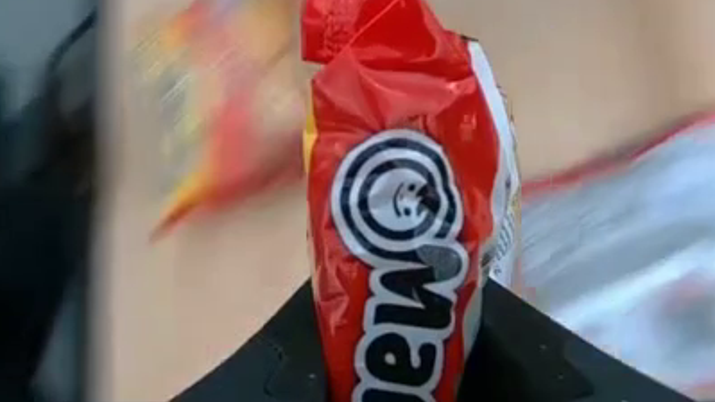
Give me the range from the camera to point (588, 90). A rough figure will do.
Around 287 mm
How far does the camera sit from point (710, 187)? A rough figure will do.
Around 236 mm
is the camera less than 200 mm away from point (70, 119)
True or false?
False
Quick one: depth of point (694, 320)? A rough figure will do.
Around 233 mm
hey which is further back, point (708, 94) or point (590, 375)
Point (708, 94)
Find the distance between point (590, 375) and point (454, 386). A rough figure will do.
Around 16 mm
